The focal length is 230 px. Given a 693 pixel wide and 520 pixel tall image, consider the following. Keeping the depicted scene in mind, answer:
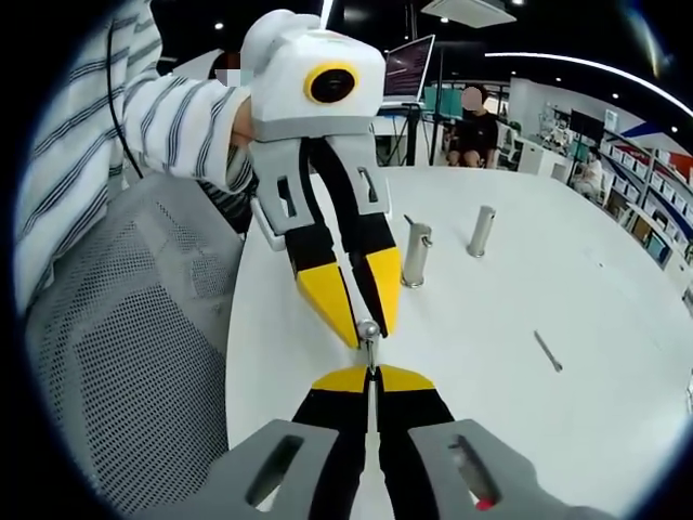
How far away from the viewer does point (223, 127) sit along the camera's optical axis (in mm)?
136

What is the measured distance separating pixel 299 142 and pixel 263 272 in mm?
169

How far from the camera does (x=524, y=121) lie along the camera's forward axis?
3574 millimetres

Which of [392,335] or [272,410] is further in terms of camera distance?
[392,335]

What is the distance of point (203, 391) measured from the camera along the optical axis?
0.491 feet

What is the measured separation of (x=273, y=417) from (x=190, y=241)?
210mm

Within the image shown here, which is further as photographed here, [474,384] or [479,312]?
[479,312]

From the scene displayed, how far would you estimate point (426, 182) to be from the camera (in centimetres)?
46.9

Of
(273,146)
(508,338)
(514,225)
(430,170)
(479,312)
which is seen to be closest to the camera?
(273,146)

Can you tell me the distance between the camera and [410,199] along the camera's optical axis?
394 millimetres

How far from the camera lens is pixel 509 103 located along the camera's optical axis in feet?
12.075

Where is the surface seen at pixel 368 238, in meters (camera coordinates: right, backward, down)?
(0.004, -0.123, -0.014)

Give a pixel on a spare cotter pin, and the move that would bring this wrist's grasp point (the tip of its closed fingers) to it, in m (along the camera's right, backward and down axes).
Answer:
(549, 351), offset (0.182, -0.031, 0.024)

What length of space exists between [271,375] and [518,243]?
36.6 centimetres

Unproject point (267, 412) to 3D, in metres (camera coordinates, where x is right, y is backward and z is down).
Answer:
(-0.068, -0.131, 0.107)

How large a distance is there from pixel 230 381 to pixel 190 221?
0.633 feet

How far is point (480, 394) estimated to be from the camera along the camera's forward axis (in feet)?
0.455

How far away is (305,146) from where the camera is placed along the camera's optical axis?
0.424ft
